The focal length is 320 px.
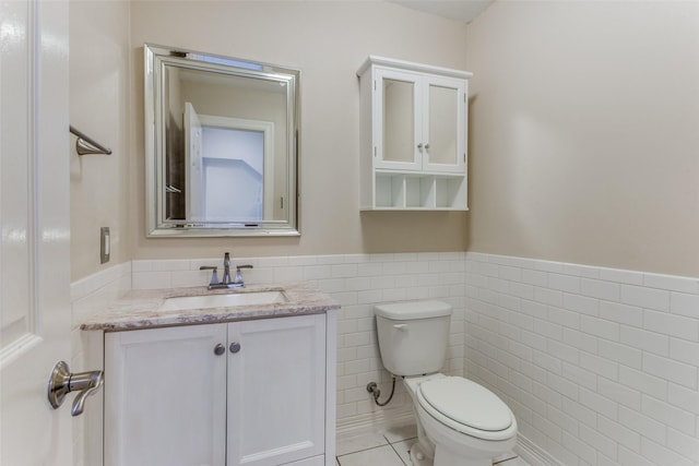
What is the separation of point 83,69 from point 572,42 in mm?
1943

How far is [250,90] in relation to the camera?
1671 millimetres

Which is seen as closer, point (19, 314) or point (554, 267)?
point (19, 314)

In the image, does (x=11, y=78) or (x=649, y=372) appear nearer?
(x=11, y=78)

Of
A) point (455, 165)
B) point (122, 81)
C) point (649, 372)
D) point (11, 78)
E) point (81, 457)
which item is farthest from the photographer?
point (455, 165)

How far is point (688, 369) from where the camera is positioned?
42.8 inches

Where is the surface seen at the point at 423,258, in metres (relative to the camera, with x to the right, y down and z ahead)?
(0.46, 0.16, 2.02)

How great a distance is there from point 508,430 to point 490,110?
5.42 ft

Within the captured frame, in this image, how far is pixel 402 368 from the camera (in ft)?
5.73

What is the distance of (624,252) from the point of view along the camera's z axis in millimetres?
1279

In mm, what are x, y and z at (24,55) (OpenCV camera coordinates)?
(-438, -240, 434)

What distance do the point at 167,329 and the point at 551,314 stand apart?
1.67 meters

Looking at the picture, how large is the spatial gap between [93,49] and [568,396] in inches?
92.6

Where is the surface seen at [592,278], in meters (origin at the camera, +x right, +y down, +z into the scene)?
(1.05, 0.20, 1.38)

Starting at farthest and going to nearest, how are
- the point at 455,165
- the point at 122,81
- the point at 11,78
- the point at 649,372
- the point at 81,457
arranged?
the point at 455,165 > the point at 122,81 > the point at 649,372 > the point at 81,457 > the point at 11,78

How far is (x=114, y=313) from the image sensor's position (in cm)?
112

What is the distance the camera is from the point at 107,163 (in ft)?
4.07

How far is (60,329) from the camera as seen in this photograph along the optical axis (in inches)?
21.5

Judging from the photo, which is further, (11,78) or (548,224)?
(548,224)

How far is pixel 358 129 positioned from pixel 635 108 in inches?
48.2

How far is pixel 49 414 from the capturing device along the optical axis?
0.49m

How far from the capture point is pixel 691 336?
1.08m

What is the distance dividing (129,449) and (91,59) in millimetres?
1312
